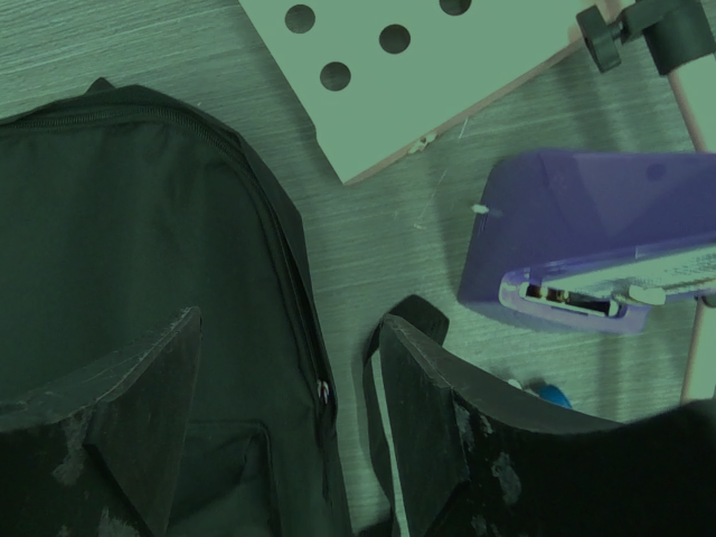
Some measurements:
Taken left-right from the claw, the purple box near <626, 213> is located 13 centimeters to the right.
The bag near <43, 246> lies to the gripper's left.
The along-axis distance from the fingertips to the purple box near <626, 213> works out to 5 centimeters.
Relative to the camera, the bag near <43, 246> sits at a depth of 29 centimeters.
